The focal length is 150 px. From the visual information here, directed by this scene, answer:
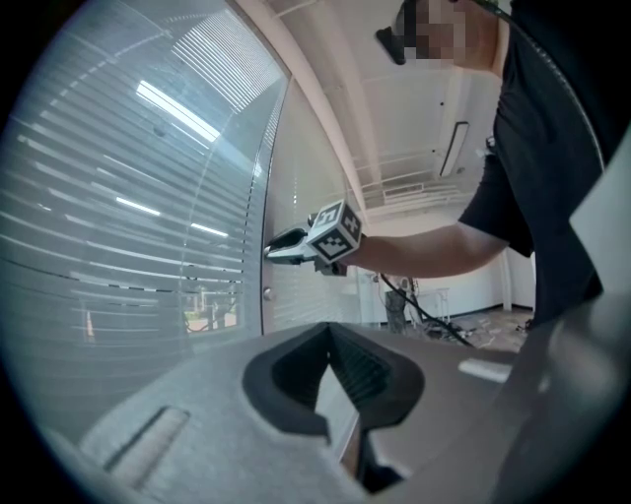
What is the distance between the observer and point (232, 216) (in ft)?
0.937

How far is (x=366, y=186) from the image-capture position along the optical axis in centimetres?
322.6

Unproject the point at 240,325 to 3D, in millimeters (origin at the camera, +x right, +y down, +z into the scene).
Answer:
(-155, 152, 258)

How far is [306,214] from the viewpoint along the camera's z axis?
58.9 cm

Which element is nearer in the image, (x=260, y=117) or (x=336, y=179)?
(x=260, y=117)

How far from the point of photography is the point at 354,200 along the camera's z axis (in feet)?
6.777

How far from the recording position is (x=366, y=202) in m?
3.675

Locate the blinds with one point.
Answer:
[118, 227]

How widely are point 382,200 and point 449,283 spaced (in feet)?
8.014

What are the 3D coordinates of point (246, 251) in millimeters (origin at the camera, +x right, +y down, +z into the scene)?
(-156, 5, 308)

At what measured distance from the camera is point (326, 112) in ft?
4.687

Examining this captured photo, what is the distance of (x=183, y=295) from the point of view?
0.179 metres

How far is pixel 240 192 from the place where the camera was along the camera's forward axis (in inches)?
12.17

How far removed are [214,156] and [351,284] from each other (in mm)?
1032

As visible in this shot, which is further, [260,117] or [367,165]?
[367,165]

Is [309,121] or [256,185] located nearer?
[256,185]

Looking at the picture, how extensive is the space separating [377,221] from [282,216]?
11.605ft

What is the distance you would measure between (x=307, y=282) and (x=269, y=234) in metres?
0.220
